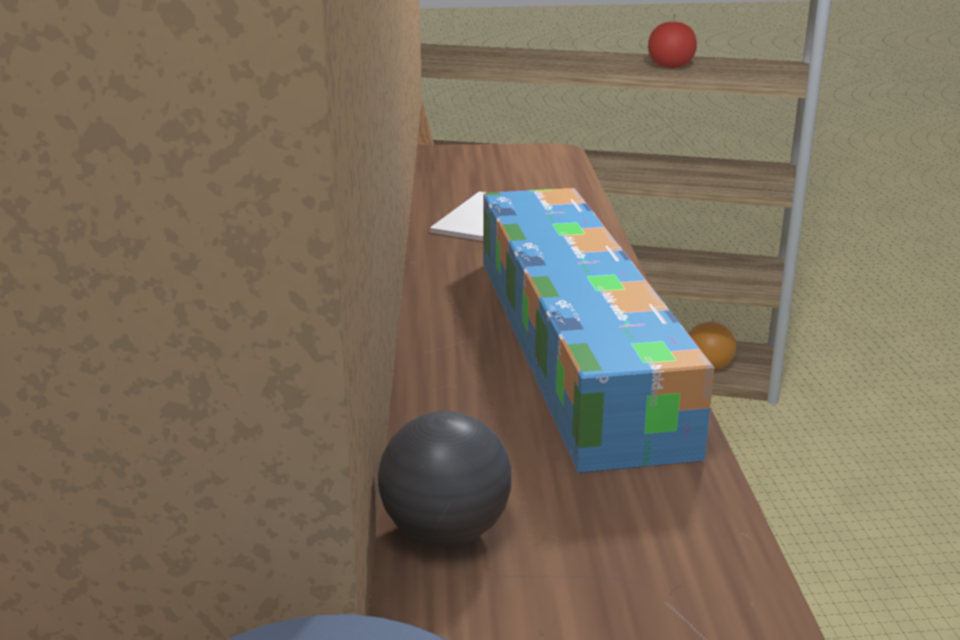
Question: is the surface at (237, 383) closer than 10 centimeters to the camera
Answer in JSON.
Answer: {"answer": false}

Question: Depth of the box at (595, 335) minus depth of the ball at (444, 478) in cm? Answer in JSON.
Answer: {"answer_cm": 6.9}

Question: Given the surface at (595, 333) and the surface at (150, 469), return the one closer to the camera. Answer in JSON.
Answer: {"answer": "surface at (150, 469)"}

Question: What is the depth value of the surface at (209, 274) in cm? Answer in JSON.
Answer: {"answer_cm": 23.3}

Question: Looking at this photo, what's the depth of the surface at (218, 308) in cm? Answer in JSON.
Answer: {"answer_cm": 23.6}

